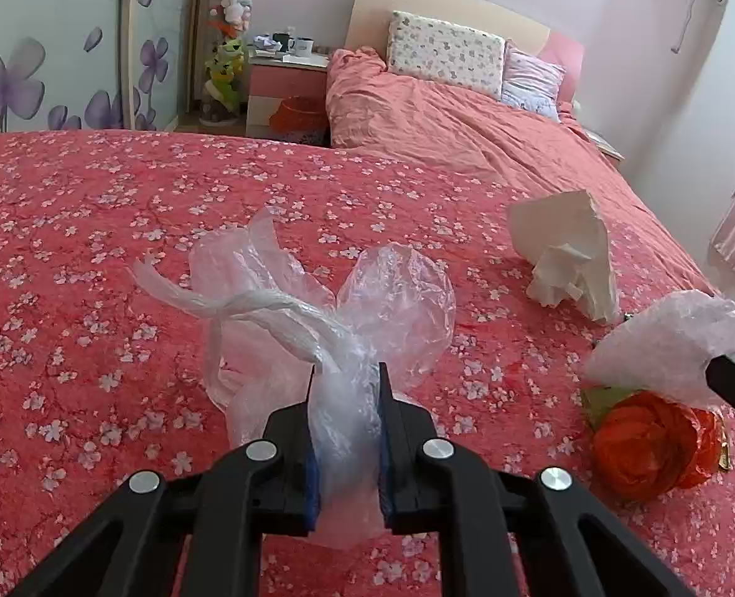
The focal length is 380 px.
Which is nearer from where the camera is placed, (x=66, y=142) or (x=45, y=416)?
(x=45, y=416)

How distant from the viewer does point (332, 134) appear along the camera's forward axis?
122.8cm

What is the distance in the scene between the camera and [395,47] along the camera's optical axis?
166.0cm

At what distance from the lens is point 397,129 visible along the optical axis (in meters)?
1.16

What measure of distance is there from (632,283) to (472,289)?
8.79 inches

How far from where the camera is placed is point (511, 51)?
1792 millimetres

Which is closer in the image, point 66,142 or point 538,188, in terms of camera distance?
point 66,142

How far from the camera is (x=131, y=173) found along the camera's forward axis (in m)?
0.26

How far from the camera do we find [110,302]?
0.18 meters

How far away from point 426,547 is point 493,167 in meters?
1.17

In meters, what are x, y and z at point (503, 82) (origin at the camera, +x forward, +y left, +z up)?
(1.840, -0.787, 1.214)

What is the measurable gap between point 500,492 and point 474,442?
0.390 feet

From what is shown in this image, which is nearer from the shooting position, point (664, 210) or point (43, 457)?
point (43, 457)

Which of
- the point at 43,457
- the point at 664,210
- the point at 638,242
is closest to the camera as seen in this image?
the point at 43,457

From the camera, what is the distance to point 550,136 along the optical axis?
5.379 ft

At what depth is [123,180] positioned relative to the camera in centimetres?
25.5

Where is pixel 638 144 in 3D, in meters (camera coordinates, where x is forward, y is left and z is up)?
(2.404, -2.257, 1.230)

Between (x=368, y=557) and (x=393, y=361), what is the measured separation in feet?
0.29

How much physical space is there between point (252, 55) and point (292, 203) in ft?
6.00

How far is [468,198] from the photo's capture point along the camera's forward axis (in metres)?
0.36

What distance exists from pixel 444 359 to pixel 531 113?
2.12 meters

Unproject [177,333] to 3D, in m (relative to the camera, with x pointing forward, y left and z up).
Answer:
(0.181, 0.098, -0.019)

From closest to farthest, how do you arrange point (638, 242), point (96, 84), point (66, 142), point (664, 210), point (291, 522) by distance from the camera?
point (291, 522), point (66, 142), point (638, 242), point (96, 84), point (664, 210)
